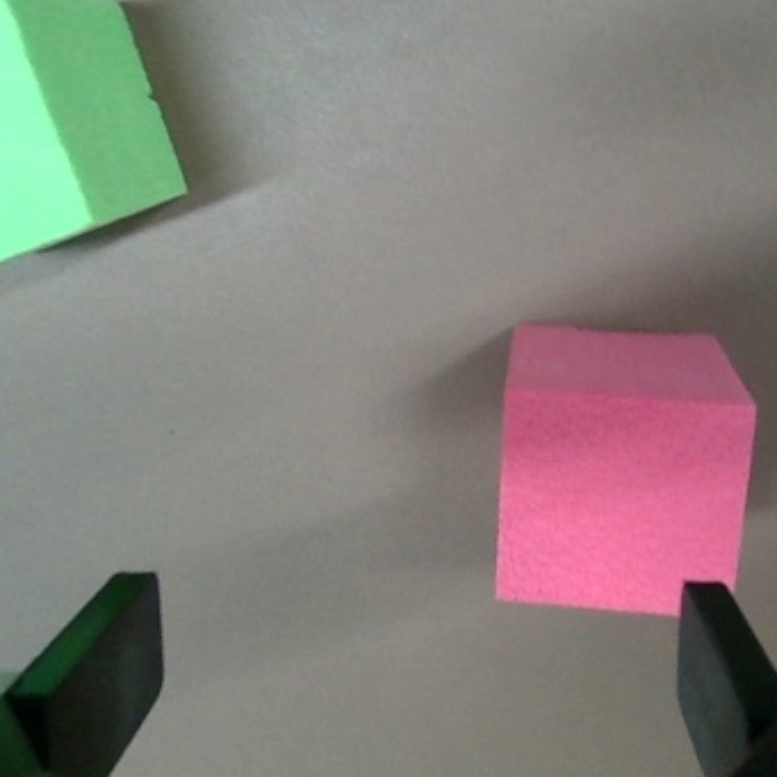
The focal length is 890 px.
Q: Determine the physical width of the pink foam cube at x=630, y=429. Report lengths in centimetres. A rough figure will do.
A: Approximately 6 centimetres.
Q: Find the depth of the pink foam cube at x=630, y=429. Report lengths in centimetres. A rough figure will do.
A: Approximately 21 centimetres.
